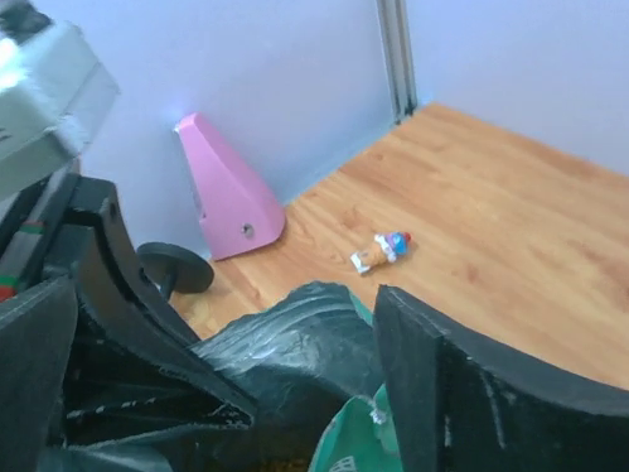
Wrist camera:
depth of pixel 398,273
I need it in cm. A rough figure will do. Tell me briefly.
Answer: The distance from the camera to pixel 398,273 is 70 cm.
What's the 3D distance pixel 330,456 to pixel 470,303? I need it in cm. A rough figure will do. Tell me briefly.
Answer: Measured in 3D, the distance from pixel 330,456 to pixel 470,303 is 49 cm.
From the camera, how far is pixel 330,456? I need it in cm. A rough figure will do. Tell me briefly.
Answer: The distance from the camera to pixel 330,456 is 19 cm.
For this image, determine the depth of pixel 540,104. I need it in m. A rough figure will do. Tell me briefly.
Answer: The distance between the lens and pixel 540,104 is 0.77 m.
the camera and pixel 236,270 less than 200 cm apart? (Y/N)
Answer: Y
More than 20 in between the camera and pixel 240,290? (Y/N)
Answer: Y
